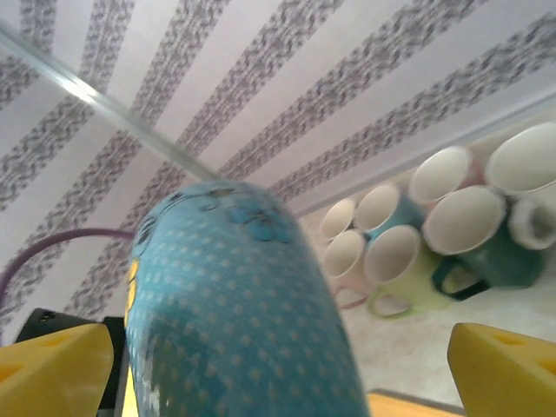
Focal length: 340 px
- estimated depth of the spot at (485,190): 349 millimetres
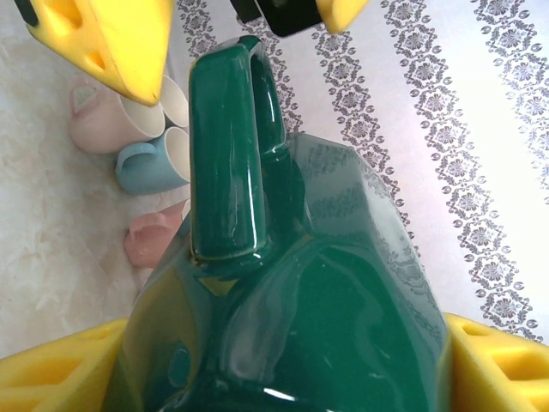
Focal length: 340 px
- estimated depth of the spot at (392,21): 613 millimetres
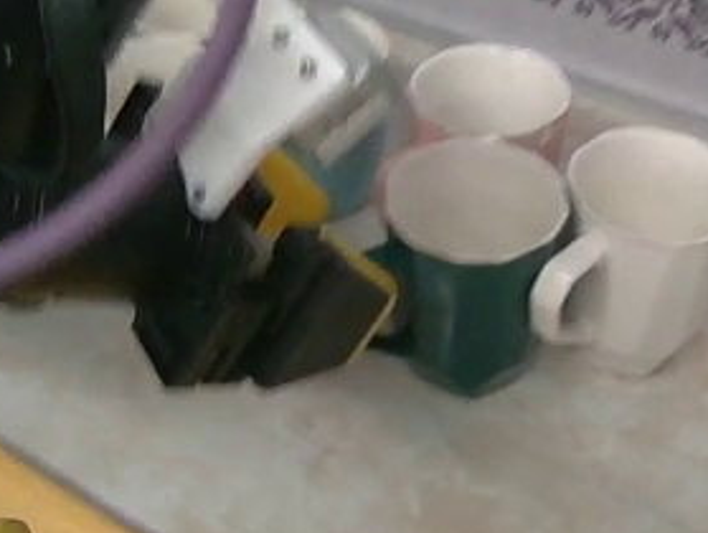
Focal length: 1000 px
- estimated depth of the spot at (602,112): 680 millimetres
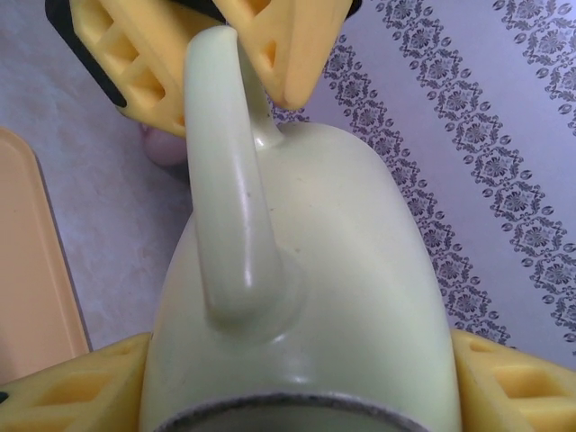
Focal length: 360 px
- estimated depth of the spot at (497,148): 534 millimetres
